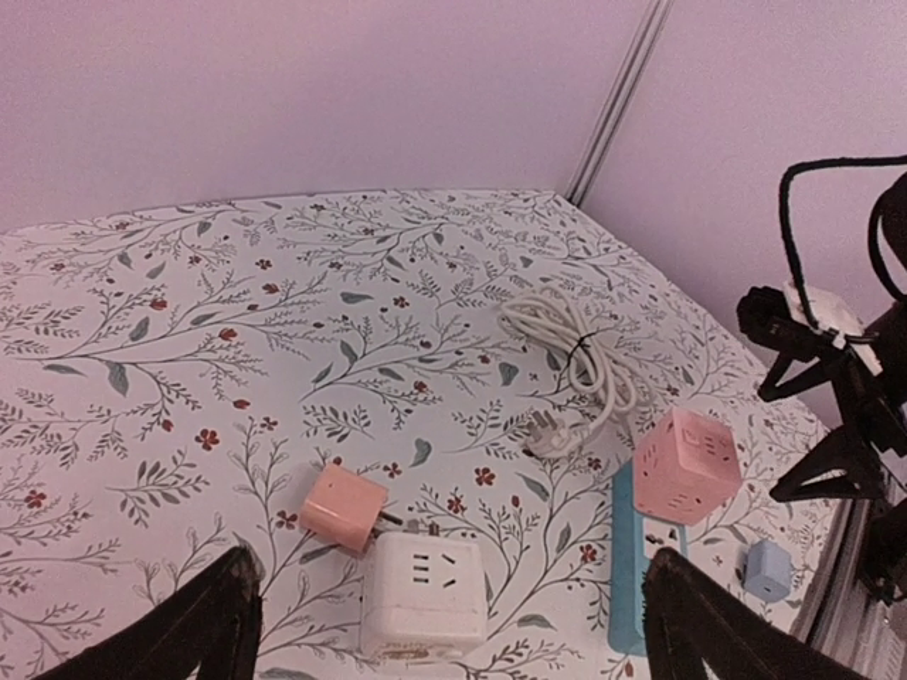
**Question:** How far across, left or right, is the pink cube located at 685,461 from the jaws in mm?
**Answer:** right 153mm

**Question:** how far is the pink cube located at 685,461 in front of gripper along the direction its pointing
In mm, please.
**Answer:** 162mm

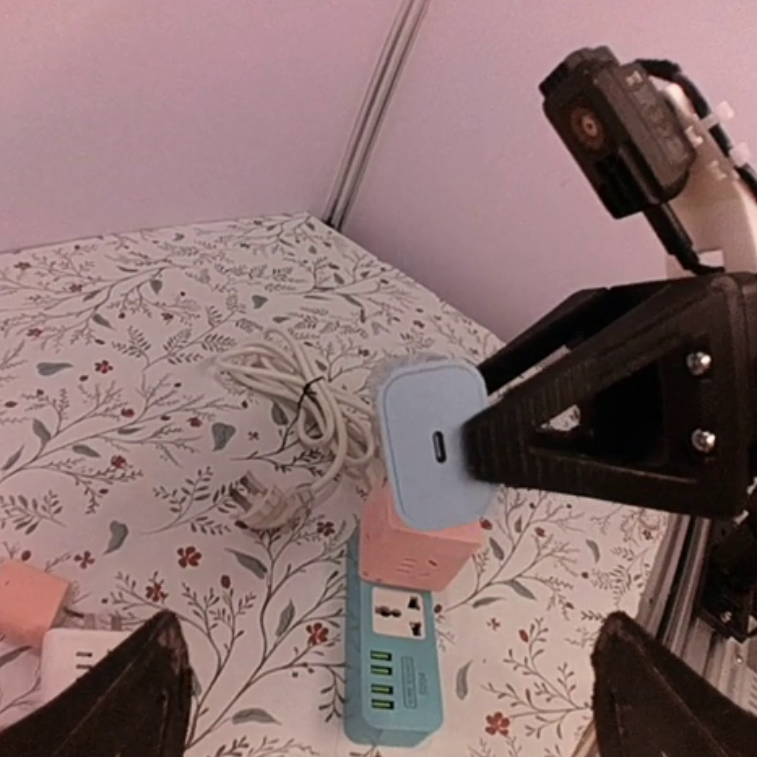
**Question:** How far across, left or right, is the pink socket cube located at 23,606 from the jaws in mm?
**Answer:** left 193mm

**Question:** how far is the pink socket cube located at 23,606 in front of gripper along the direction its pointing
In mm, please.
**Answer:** 93mm

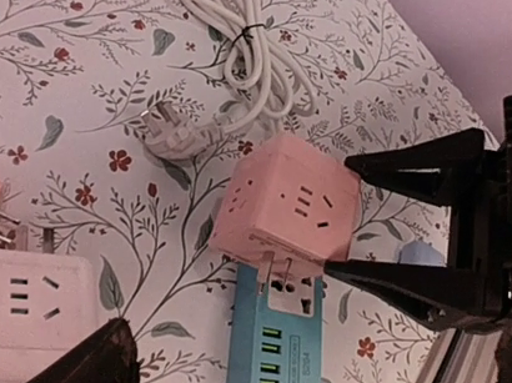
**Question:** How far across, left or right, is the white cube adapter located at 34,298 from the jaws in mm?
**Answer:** left 117mm

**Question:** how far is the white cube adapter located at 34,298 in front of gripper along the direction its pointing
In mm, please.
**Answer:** 37mm

